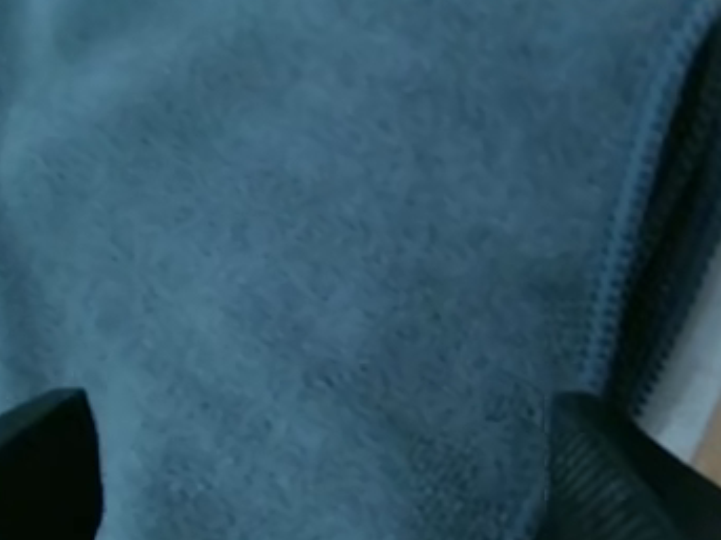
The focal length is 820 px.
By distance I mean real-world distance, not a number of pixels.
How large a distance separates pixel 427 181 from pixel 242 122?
0.06 metres

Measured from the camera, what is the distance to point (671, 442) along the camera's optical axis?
0.14 metres

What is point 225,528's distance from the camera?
176 millimetres

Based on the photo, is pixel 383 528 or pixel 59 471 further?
pixel 383 528

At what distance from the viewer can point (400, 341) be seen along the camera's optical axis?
6.39 inches

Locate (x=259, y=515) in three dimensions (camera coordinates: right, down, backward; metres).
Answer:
(-0.020, 0.050, -0.172)

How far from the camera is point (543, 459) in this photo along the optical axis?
144mm

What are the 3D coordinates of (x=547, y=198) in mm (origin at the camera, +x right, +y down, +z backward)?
(35, -13, -148)

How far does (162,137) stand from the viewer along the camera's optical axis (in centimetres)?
21.0

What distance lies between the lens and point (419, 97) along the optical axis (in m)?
0.17

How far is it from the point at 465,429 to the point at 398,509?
2.0cm

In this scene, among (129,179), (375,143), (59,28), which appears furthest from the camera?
(59,28)

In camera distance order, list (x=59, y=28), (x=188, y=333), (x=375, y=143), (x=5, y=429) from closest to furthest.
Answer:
(x=5, y=429), (x=375, y=143), (x=188, y=333), (x=59, y=28)

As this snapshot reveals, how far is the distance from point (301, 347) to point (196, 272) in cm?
3.8

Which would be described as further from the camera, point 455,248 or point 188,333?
point 188,333

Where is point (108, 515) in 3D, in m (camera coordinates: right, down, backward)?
(-0.056, 0.055, -0.190)

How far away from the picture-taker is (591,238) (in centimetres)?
14.4

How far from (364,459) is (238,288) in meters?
0.05

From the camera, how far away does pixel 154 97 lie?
8.38 inches

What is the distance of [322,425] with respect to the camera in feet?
0.55

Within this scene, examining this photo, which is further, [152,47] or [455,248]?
[152,47]

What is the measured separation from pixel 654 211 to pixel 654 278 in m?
0.01

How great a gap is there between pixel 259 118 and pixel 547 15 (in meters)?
0.07
